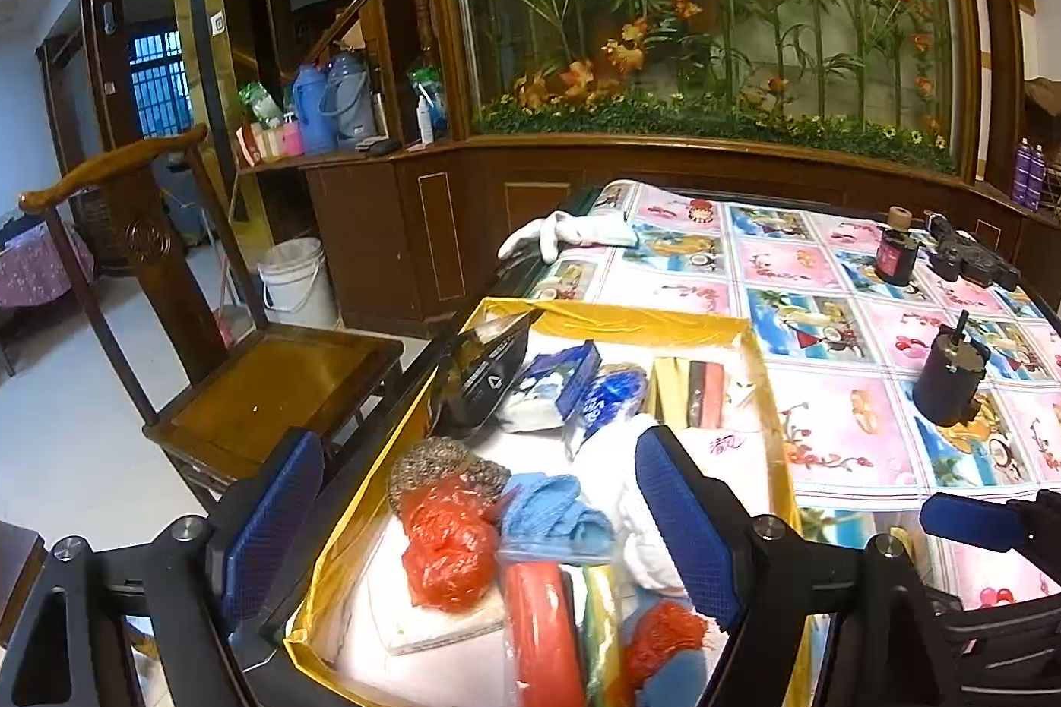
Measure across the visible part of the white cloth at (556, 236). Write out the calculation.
True span ≈ 16.1 cm
Edges: (500, 248), (626, 222)
Apparent span = √((626 - 500)² + (248 - 222)²) = 129 px
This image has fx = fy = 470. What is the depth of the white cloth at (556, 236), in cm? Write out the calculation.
Depth = focal length × true span / apparent span = 470 × 16.1 / 129 = 58.7 cm
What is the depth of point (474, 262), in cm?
173.3
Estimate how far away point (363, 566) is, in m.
0.224
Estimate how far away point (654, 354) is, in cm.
35.5
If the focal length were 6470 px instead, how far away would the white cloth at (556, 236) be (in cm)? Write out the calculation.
Depth = focal length × true span / apparent span = 6470 × 16.1 / 129 = 807.5 cm
